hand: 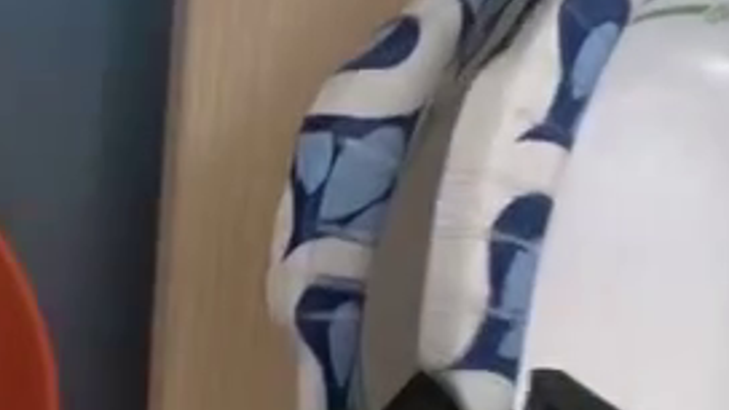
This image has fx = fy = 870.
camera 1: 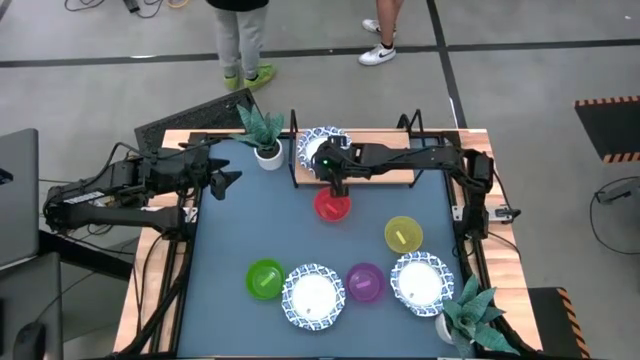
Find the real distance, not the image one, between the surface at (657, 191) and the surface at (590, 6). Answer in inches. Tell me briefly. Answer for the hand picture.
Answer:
My estimate is 3.0 inches.
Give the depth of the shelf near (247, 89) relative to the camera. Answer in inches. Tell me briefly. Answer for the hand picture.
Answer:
About 6.7 inches from the camera.
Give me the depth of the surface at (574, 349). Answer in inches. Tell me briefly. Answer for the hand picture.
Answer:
Around 6.4 inches.
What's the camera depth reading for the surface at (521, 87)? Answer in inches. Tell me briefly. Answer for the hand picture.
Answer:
The surface at (521, 87) sits about 4.0 inches away.
